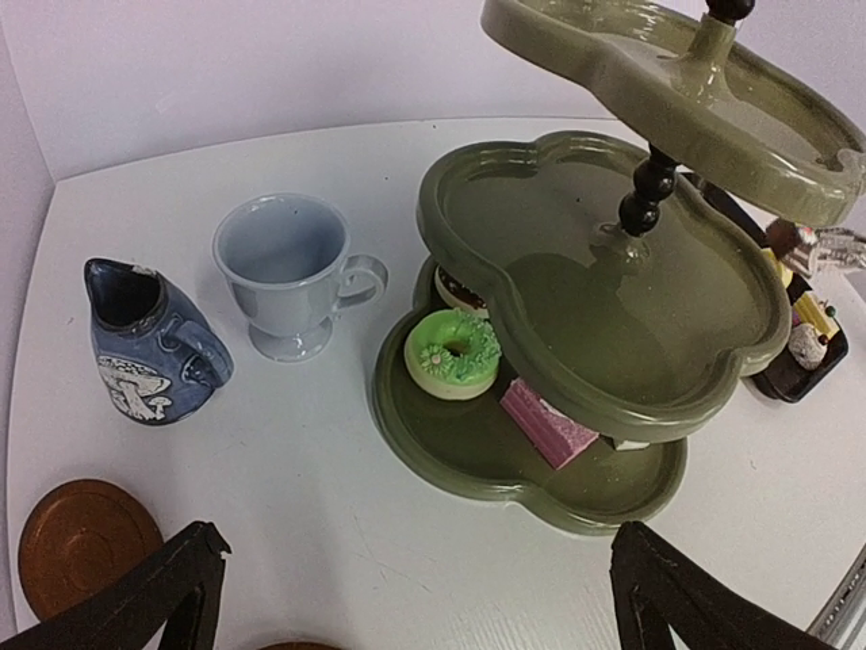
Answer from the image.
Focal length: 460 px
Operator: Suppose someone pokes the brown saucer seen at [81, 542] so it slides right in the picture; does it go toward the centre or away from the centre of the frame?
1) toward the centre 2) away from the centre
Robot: 1
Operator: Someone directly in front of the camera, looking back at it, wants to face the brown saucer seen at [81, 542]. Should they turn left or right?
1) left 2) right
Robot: 2
